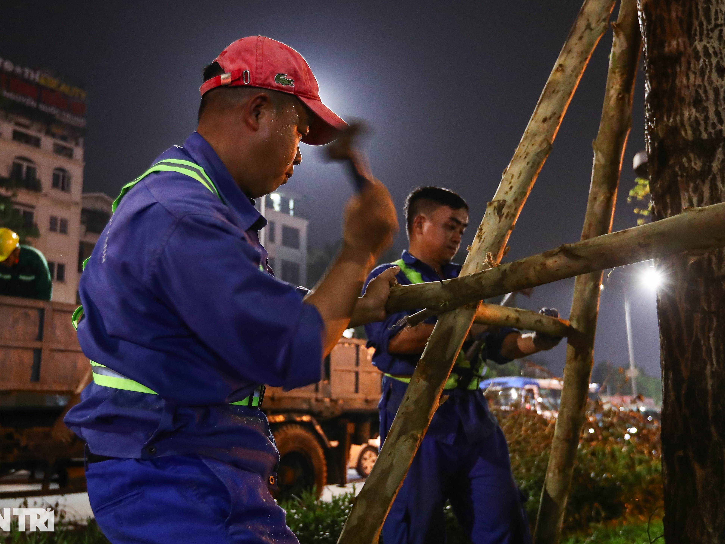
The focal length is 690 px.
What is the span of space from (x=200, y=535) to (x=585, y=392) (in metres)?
2.85

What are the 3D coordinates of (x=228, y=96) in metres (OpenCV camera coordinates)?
(-0.37, -0.48, 1.88)

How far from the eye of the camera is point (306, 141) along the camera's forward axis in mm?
2104

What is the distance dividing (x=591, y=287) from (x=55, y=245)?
136 feet

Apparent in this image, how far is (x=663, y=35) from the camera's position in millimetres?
3259

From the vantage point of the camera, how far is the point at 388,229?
1.75 meters

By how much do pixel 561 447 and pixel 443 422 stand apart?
0.75 m

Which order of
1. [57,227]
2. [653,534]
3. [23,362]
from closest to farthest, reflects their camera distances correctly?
[653,534]
[23,362]
[57,227]

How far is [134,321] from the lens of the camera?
61.1 inches

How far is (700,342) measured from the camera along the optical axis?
2962 millimetres

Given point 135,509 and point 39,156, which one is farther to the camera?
point 39,156

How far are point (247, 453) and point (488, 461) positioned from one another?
2301 millimetres

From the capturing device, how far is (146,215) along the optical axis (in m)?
1.53

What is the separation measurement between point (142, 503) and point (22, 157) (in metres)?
44.4

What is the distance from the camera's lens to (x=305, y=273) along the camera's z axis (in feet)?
201

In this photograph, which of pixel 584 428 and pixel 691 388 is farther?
pixel 584 428

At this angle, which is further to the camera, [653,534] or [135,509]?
[653,534]

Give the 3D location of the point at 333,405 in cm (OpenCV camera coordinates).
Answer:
(-42, 193, 1000)

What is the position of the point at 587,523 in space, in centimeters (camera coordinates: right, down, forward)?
(216, 241, 665)

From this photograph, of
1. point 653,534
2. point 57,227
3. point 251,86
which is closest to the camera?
point 251,86

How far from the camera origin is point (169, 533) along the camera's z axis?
154 centimetres

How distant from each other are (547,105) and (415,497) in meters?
2.07

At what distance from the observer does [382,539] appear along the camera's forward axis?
445 centimetres
